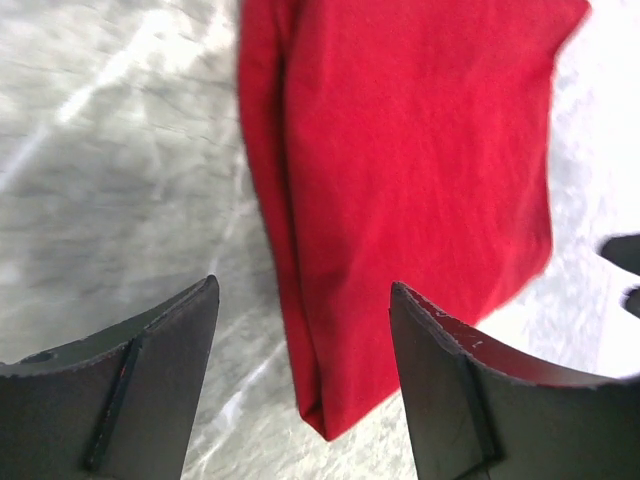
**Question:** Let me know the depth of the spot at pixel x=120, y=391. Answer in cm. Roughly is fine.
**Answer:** Its depth is about 8 centimetres.

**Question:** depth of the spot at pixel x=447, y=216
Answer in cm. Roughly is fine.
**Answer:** Roughly 23 centimetres from the viewpoint.

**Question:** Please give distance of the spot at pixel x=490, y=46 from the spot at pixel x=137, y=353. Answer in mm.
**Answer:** Best guess: 241 millimetres.

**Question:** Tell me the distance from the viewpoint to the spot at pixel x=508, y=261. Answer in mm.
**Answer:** It's about 280 millimetres away.

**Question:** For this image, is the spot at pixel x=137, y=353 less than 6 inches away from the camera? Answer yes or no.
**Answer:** yes

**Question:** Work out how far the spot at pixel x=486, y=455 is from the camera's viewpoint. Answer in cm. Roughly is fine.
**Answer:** The camera is 7 centimetres from the spot at pixel x=486, y=455.

